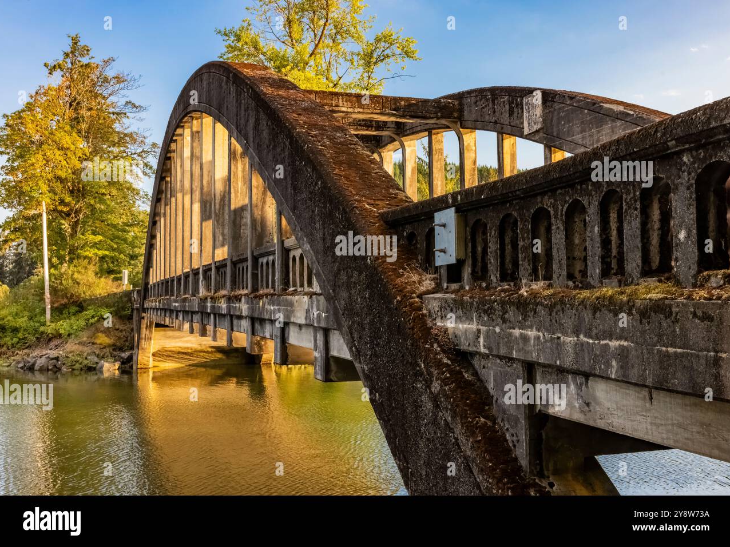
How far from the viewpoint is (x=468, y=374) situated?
10.8 feet

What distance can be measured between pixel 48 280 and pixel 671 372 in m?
33.4

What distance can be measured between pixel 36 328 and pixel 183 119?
18.9 m

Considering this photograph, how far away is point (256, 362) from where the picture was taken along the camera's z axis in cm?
2846

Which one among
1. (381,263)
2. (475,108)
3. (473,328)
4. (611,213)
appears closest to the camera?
(611,213)

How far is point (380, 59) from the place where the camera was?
21359 millimetres

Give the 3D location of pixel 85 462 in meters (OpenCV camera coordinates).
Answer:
(-5.88, 3.98, 13.00)

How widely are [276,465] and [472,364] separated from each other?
9715 mm

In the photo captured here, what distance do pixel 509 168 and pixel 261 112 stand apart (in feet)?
15.8

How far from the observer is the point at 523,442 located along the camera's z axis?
2.97 meters

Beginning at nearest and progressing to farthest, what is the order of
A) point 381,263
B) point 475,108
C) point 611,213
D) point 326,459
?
point 611,213
point 381,263
point 475,108
point 326,459

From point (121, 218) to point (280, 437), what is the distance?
24325mm

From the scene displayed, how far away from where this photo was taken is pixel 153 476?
12.2m

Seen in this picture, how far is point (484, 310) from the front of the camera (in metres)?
3.10

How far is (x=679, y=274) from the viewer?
2180 mm

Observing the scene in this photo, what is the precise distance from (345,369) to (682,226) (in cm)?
430

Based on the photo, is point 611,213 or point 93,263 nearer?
point 611,213

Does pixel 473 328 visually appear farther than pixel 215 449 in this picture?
No

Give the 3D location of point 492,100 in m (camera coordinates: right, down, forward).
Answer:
(1.99, -2.70, 9.64)

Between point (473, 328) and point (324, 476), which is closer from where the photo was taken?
point (473, 328)

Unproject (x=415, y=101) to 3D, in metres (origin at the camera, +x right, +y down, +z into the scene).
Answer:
(0.78, -2.64, 9.46)

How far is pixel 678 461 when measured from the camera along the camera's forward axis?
1147cm

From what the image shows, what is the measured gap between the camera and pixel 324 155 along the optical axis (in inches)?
199
